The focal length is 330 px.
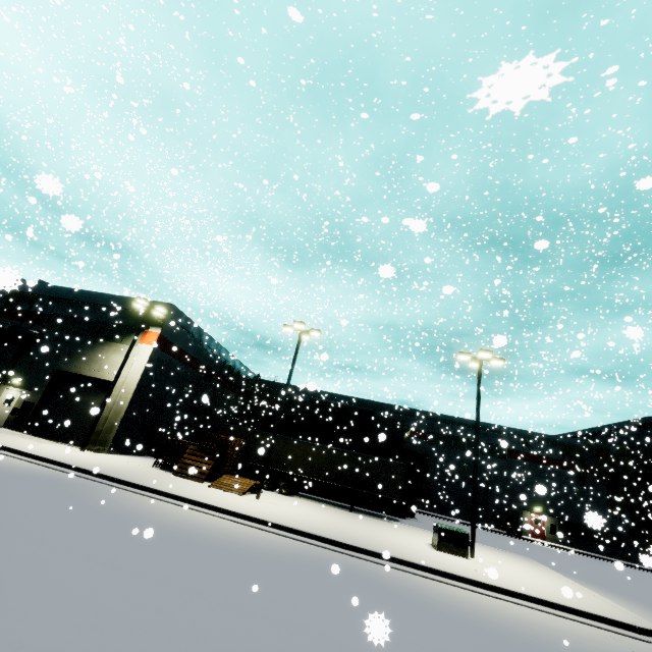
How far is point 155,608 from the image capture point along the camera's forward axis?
5414 mm

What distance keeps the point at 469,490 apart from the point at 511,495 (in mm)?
4396

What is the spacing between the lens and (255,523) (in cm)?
1261

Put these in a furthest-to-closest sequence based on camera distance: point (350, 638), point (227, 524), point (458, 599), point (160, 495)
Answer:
point (160, 495) > point (227, 524) > point (458, 599) > point (350, 638)

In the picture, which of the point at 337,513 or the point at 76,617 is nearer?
the point at 76,617

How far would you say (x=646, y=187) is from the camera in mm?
3240

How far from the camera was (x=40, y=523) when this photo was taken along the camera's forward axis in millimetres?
7844

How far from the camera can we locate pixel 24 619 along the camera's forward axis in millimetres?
4414

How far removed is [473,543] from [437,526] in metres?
1.75

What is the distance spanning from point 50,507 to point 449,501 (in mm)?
37965

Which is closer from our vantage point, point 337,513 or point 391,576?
point 391,576

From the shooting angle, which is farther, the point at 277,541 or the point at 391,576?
the point at 277,541

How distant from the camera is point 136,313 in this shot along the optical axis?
25.2m

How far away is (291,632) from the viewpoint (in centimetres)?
567

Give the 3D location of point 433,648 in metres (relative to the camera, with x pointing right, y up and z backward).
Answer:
(2.08, -6.23, -6.30)

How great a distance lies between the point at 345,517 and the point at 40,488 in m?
14.1

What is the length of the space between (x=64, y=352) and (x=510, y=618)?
2980 centimetres

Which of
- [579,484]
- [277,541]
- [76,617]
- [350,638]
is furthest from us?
[579,484]

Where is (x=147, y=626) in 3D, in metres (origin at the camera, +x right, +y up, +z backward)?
(-2.68, -4.50, -4.89)

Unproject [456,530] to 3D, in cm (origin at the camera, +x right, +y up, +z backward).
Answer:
(605, -943, -1505)

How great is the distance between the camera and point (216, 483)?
17906 millimetres

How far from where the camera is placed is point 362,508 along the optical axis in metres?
26.7

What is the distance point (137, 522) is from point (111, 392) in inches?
542
